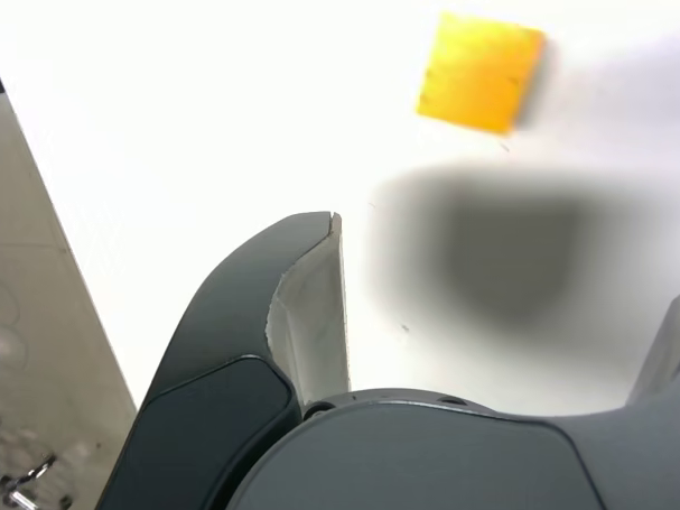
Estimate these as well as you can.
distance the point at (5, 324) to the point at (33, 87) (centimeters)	197.0
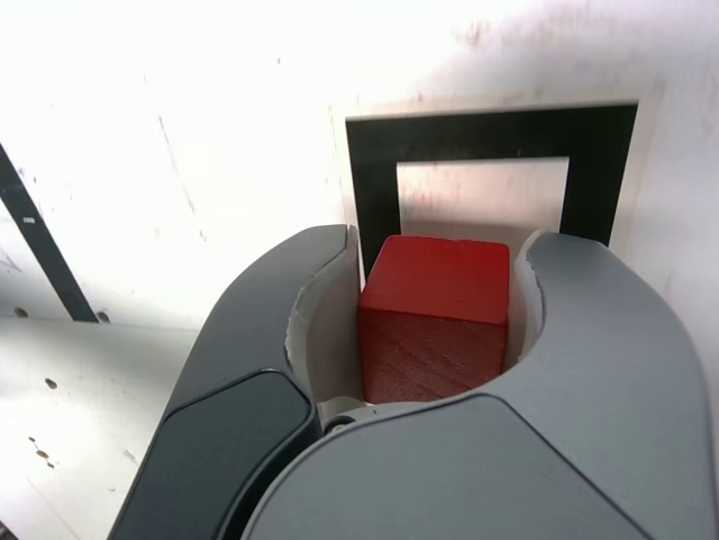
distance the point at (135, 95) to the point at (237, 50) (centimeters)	5.1
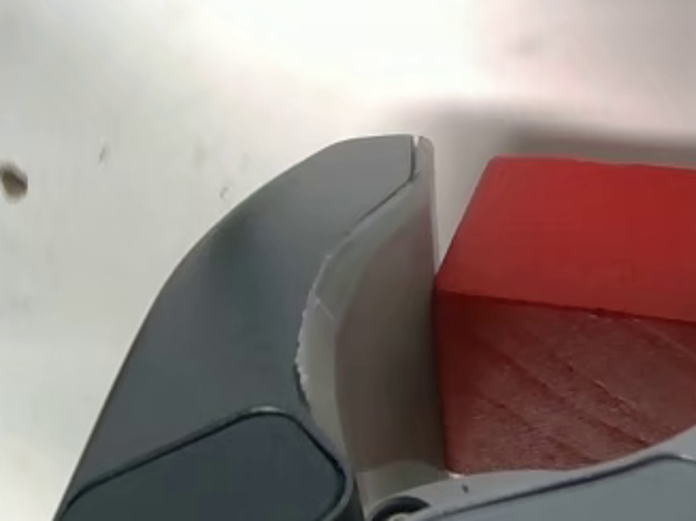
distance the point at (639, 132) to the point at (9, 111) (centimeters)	15.9
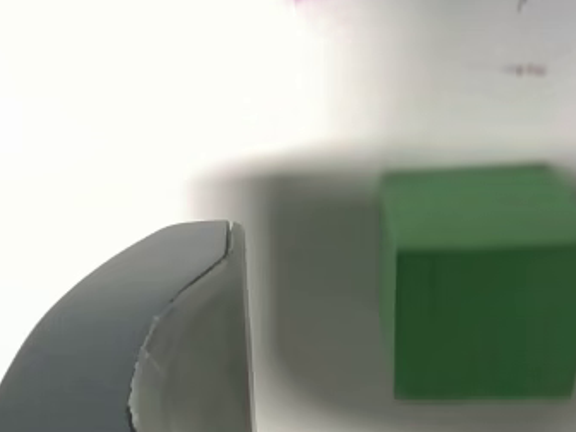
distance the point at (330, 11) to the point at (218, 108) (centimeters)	3.4
